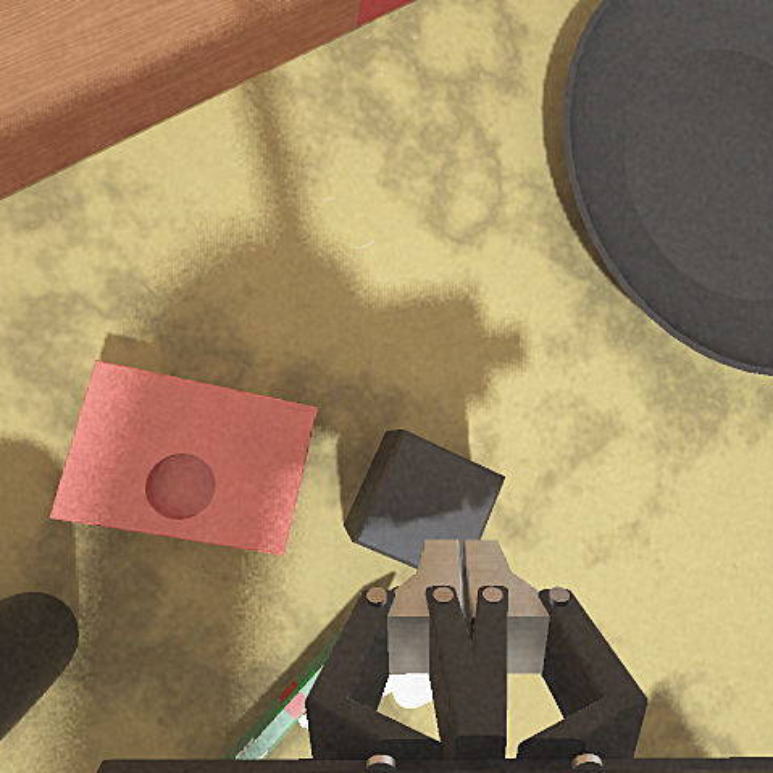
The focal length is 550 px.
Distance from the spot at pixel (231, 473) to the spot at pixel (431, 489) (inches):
2.7
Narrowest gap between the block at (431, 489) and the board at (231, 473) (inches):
0.8
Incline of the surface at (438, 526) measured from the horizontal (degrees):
0
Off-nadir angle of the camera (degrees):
11
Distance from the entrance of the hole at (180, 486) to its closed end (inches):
0.4
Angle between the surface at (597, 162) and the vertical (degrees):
70
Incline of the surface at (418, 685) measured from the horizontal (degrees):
0
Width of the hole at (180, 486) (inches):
0.9
